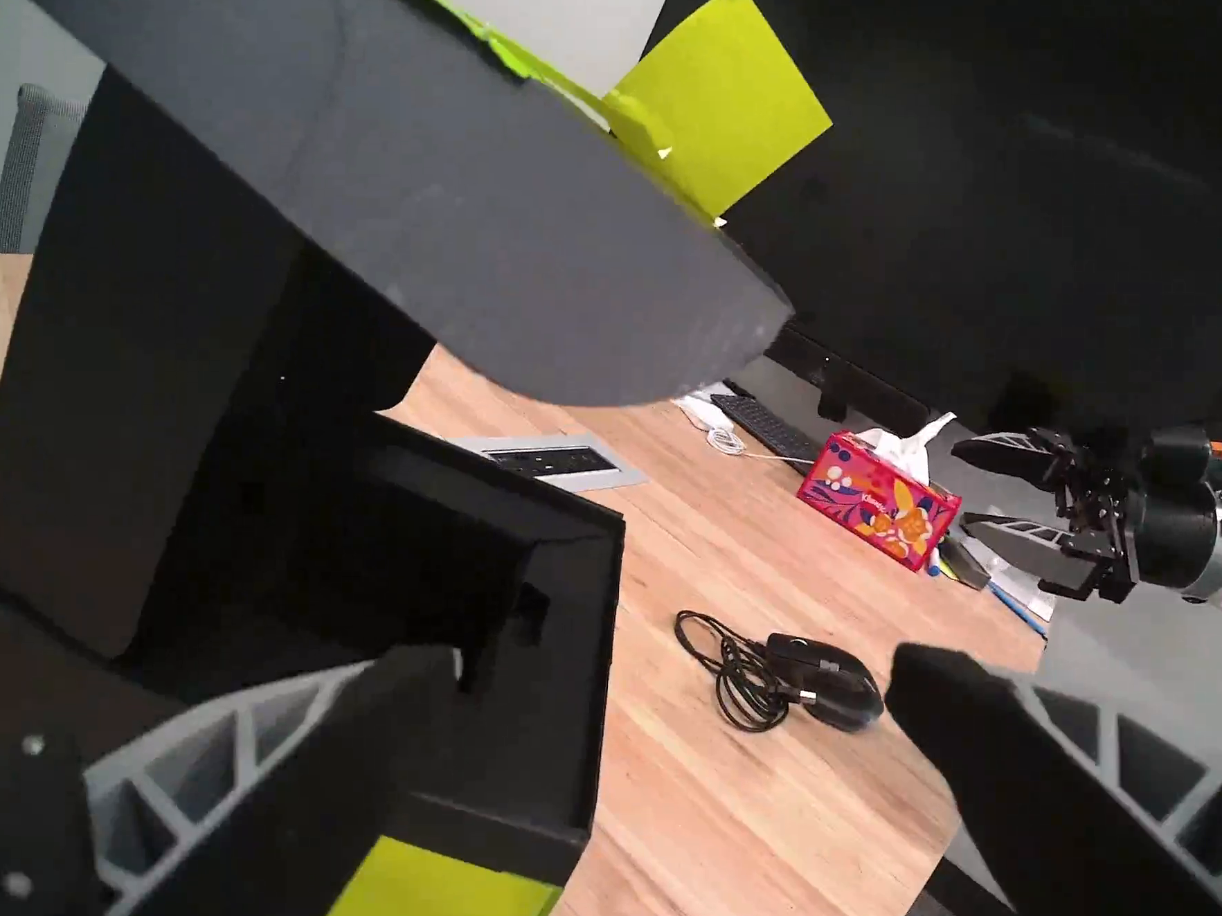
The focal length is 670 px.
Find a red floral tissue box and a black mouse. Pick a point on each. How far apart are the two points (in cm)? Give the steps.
Red floral tissue box: pixel (854, 489), depth ≈ 106.7 cm
Black mouse: pixel (818, 675), depth ≈ 57.8 cm
Offset across the image ≈ 22.1 cm
Depth offset = 106.7 − 57.8 = 48.9 cm
Total distance = √(offset across the image² + depth offset²) = √(22.1² + 48.9²) = 53.7 cm
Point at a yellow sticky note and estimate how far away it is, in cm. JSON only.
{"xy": [725, 88], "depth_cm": 23.8}
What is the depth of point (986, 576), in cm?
109.7
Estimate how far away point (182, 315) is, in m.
0.131
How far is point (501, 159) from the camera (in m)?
0.108
